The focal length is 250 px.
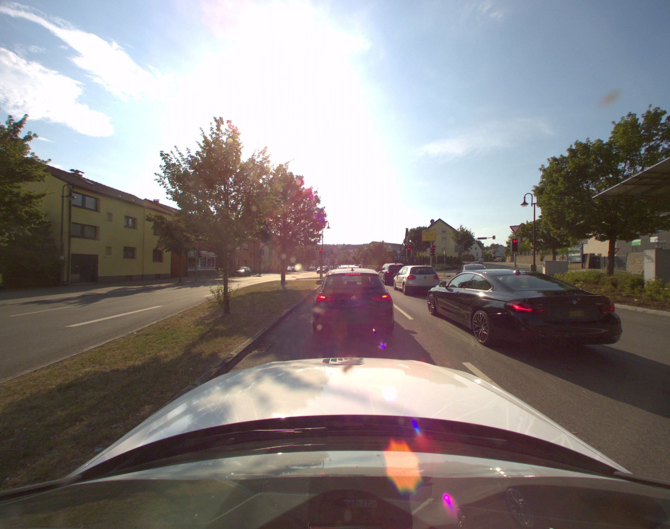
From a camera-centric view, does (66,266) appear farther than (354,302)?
Yes

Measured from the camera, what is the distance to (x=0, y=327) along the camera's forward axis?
6.60 meters

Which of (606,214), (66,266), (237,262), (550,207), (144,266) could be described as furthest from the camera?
(237,262)

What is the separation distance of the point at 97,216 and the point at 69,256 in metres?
3.75

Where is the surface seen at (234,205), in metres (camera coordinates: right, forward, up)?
(-2.98, 7.09, 1.60)

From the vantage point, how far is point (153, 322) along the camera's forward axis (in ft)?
22.1

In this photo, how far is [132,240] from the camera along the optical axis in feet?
75.3

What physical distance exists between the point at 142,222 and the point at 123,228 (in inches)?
89.1

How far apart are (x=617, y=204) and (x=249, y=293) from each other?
19547 millimetres

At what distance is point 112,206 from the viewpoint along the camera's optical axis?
68.7ft

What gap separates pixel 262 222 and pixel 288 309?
9.12 ft

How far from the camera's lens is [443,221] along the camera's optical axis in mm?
68328

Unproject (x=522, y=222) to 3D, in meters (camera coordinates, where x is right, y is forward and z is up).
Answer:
(19.37, 26.54, 4.20)

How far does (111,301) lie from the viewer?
1154 cm

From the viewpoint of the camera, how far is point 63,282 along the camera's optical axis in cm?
1730

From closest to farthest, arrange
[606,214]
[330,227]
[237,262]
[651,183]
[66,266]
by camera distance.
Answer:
[651,183] < [606,214] < [66,266] < [330,227] < [237,262]

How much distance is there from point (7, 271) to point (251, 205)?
62.5ft

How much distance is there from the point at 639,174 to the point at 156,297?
68.8 ft

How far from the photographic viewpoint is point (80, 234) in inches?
728

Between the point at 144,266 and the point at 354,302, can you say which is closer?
the point at 354,302

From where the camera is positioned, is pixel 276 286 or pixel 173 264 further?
pixel 173 264

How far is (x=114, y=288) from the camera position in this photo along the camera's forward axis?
700 inches

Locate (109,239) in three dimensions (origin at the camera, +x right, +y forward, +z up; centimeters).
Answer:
(-1900, 2067, 190)
